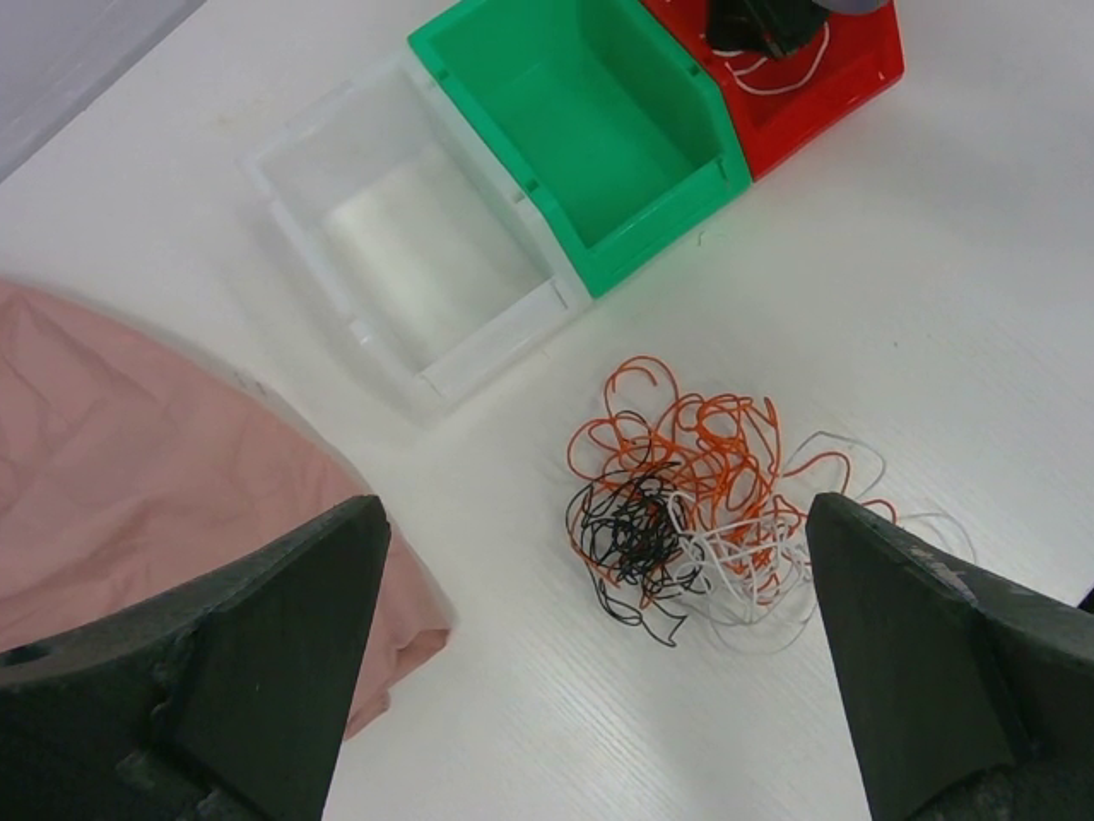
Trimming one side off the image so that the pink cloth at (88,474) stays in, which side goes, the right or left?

right

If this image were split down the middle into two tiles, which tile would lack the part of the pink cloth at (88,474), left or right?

right

